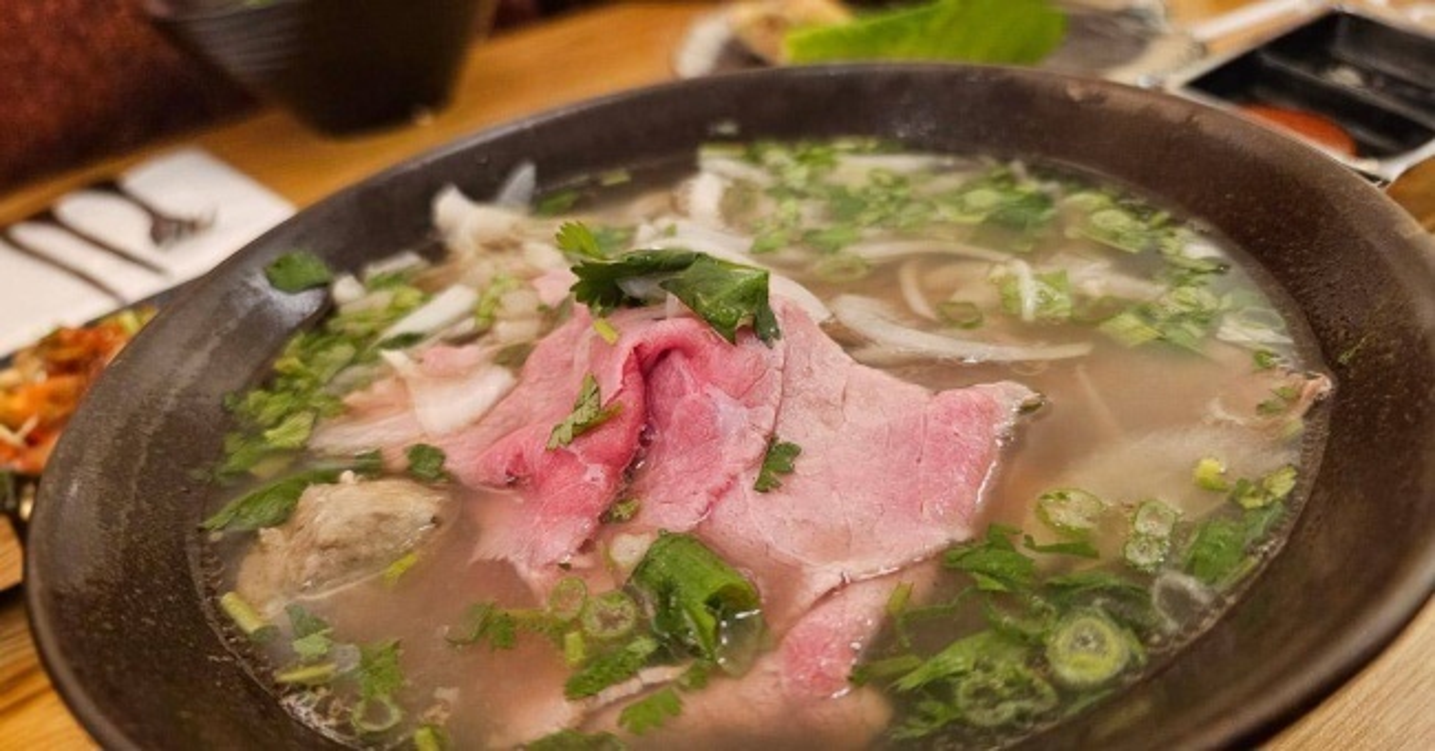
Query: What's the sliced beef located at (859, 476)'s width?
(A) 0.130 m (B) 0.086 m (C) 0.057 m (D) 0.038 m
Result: (C)
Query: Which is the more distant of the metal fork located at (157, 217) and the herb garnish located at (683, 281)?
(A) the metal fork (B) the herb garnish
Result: (A)
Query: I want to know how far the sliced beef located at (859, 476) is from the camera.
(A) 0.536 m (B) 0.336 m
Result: (B)
